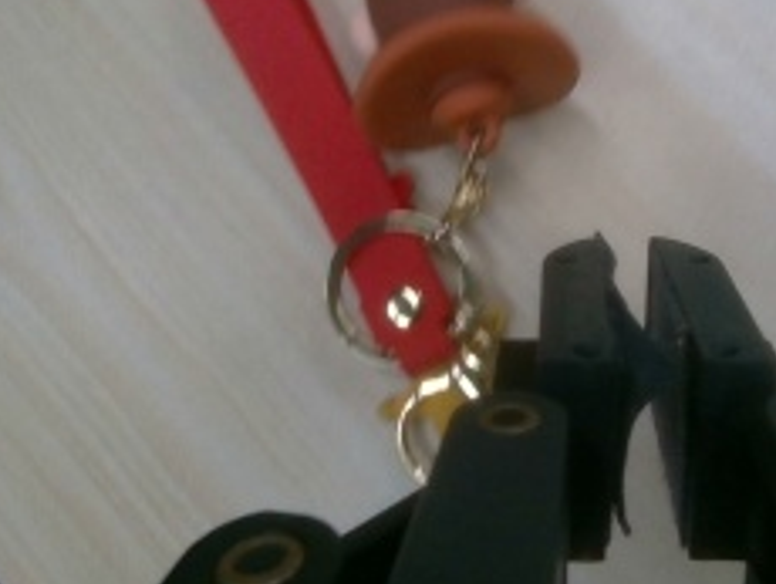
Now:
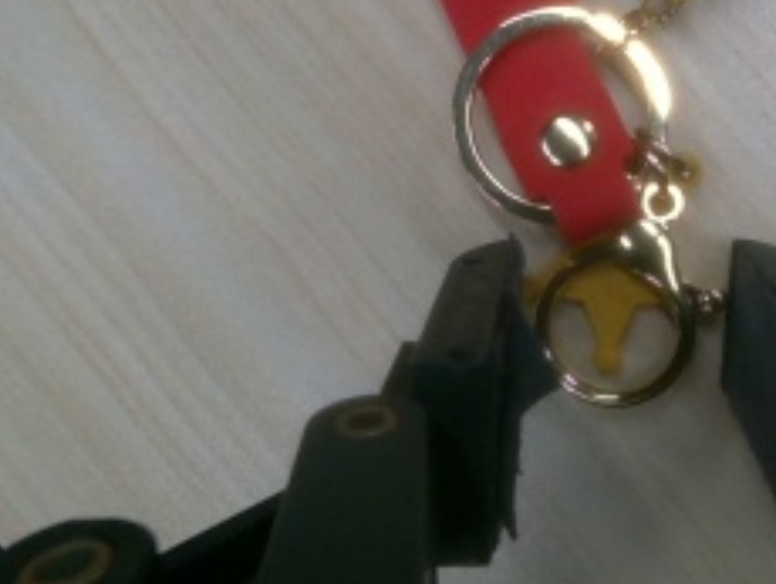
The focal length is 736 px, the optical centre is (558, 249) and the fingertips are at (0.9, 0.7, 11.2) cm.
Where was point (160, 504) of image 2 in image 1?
[141, 583]
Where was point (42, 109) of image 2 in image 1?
[56, 292]
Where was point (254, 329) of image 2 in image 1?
[206, 445]
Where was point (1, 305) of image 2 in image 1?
[26, 433]
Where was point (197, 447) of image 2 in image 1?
[166, 536]
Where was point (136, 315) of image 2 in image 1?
[122, 438]
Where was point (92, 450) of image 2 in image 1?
[91, 540]
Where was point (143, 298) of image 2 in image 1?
[126, 425]
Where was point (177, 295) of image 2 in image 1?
[150, 422]
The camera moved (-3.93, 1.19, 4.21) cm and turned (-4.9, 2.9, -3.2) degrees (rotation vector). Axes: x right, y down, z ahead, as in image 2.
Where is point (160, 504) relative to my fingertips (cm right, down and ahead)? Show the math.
In image 1: (141, 583)
Lens distortion: small
Corrected for the turn = (141, 583) rotated by (4.9, -2.9, 3.2) degrees = (89, 494)
Parallax in x = 89 - 160 = -71 px
Pixels from centre = 89 - 558 = -469 px
Depth = (focal length × move right - pixels from centre × move ahead) / parallax = (736 × (-3.93) - (-469) × 4.21) / (-71) = (-2892.48 - (-1974.49)) / (-71) = -917.99 / (-71) = 12.9 cm
Right of the camera = (x - centre x) × depth / focal length = (160 - 558) × 12.9 / 736 = -7.0 cm
Down from the camera = (y - centre y) × depth / focal length = (504 - 249) × 12.9 / 736 = 4.5 cm
From the fingertips = (right, down, depth) - fingertips = (-7.0, 4.5, 12.9) - (0.9, 0.7, 11.2) = (-7.9, 3.8, 1.7) cm
Between the fingers? no
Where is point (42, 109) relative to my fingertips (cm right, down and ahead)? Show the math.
In image 1: (56, 292)
Lens distortion: small
Corrected for the turn = (56, 292) rotated by (4.9, -2.9, 3.2) degrees = (-1, 199)
Parallax in y = 199 - 109 = 90 px
Pixels from centre = 199 - 249 = -50 px
Depth = (focal length × move down - pixels from centre × move ahead) / parallax = (736 × 1.19 - (-50) × 4.21) / 90 = (875.84 - (-210.5)) / 90 = 1086.34 / 90 = 12.1 cm
Right of the camera = (x - centre x) × depth / focal length = (42 - 558) × 12.1 / 736 = -8.5 cm
Down from the camera = (y - centre y) × depth / focal length = (109 - 249) × 12.1 / 736 = -2.3 cm
From the fingertips = (right, down, depth) - fingertips = (-8.5, -2.3, 12.1) - (0.9, 0.7, 11.2) = (-9.4, -3.0, 0.9) cm
Between the fingers? no
